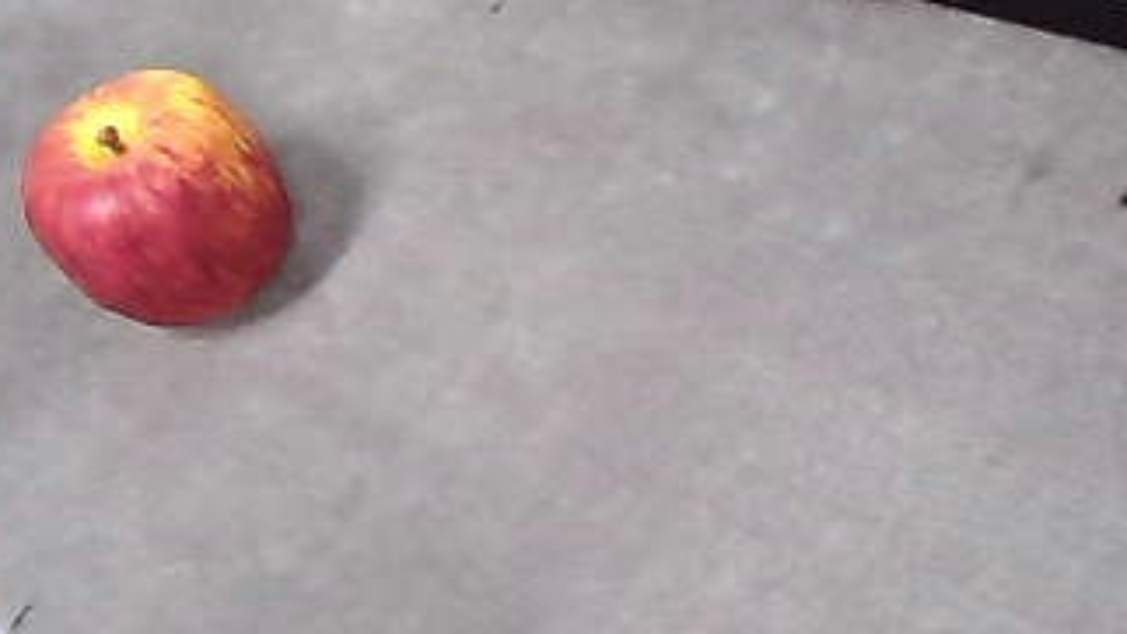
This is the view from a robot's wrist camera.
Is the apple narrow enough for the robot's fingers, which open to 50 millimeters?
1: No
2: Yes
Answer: 1: No
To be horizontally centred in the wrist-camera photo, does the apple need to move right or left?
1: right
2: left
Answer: 1: right
